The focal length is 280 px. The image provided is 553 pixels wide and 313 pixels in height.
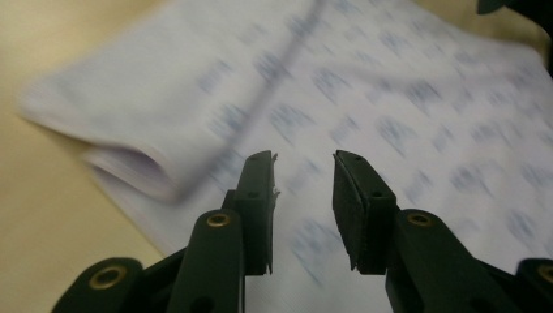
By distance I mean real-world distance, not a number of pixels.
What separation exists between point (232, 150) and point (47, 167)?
3.76 inches

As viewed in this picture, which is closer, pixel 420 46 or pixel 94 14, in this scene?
pixel 94 14

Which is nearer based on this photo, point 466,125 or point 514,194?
point 514,194

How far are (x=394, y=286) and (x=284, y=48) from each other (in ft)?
0.675

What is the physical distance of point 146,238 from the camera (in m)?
0.136

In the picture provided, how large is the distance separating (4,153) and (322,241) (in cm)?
17.1

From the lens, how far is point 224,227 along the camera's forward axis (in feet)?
0.227

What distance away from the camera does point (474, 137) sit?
0.740 ft

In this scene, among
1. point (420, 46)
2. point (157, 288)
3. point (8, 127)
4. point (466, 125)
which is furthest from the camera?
point (420, 46)

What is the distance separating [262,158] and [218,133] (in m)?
0.078

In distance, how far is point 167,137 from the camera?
0.167 metres

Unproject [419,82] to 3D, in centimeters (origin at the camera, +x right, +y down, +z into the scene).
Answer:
(12.6, -6.5, 24.8)

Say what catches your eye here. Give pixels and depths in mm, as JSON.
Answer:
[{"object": "folded layers", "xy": [132, 162], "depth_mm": 155}, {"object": "towel", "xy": [393, 98], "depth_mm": 229}]

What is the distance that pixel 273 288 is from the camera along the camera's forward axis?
136mm

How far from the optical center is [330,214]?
163mm

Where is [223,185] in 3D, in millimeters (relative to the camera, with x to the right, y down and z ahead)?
(-30, 16, 159)

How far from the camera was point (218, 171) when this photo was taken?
0.534 ft

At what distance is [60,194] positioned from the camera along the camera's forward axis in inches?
5.44
